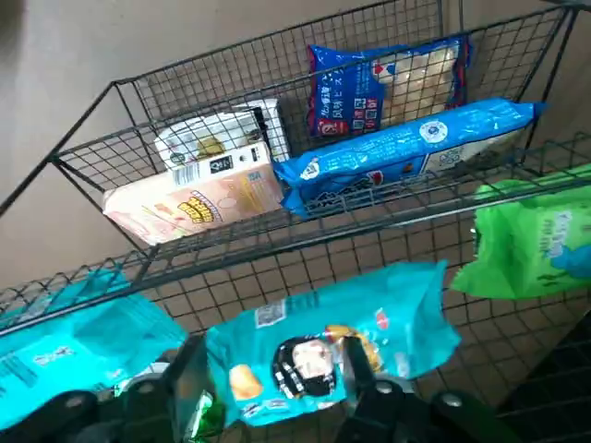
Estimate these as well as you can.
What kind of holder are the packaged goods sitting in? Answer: They are sitting in black wire mesh baskets.
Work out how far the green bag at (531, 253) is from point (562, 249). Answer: 0.011 m
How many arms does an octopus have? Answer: An octopus has eight arms.
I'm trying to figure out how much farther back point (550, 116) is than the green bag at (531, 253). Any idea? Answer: 0.349 m
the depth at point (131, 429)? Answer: 0.079 m
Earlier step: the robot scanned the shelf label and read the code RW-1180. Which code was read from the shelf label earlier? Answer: The code read from the shelf label was RW-1180.
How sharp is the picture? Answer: Somewhat soft and slightly blurry
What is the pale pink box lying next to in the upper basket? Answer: A white package and a blue bag
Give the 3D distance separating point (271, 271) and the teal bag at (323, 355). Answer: 0.420 m
